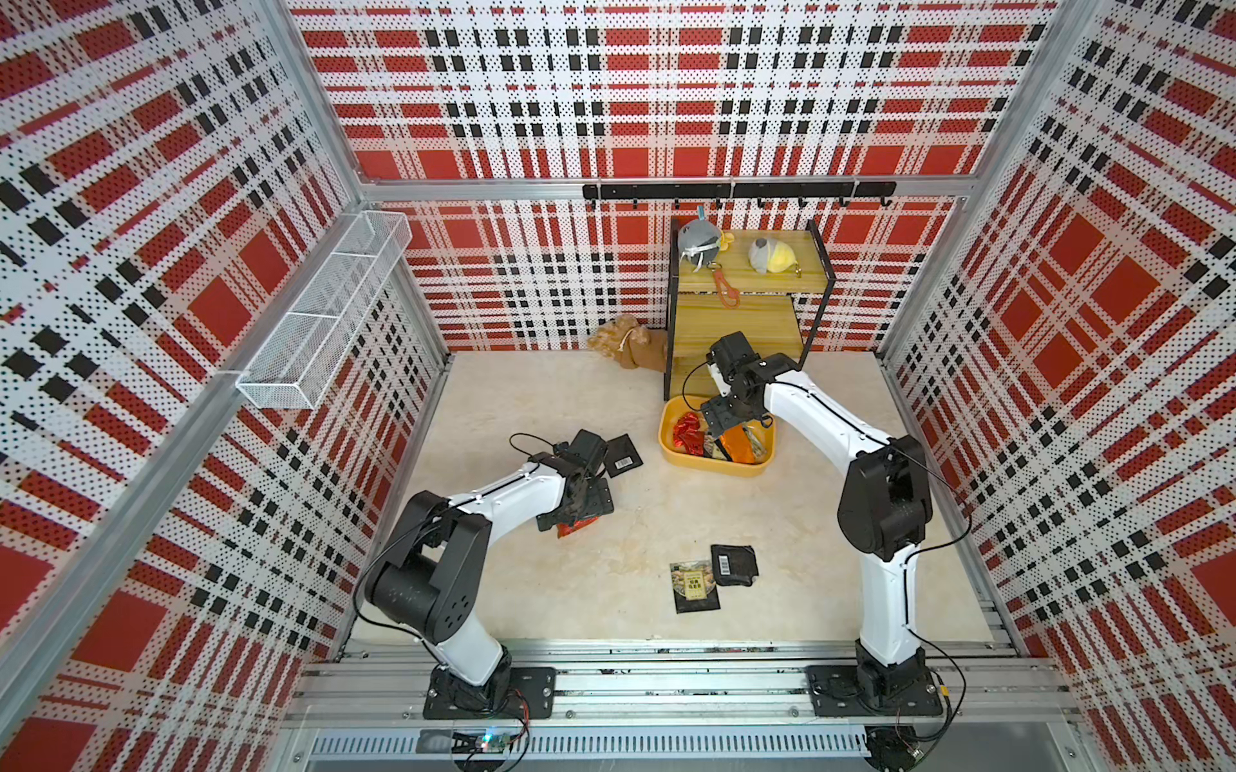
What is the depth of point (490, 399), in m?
1.163
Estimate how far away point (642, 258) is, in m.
1.080
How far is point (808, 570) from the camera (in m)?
0.880
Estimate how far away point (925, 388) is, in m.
1.131
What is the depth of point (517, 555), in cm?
90.5
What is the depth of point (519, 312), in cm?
120.6
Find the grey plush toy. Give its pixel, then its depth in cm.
(698, 239), 87.0 cm
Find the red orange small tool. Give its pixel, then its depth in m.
(729, 296), 0.862 m
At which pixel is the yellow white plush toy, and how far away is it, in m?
(767, 256), 0.866 m
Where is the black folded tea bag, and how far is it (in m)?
(733, 565), 0.882 m
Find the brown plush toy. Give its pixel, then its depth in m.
(623, 338), 1.153 m
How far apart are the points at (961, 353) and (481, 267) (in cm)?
107.2
